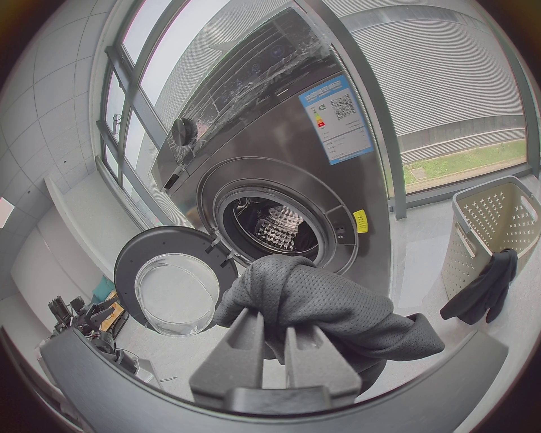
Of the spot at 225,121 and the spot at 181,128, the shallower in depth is the spot at 225,121.
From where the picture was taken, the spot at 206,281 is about 0.46 m away.
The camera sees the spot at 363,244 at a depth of 0.28 m.
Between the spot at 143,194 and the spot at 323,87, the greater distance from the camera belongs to the spot at 143,194.
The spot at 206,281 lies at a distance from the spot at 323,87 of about 0.59 m.
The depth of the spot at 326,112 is 0.16 m.
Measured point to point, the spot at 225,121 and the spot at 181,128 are 0.11 m apart.
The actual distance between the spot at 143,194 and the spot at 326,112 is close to 2.86 m.
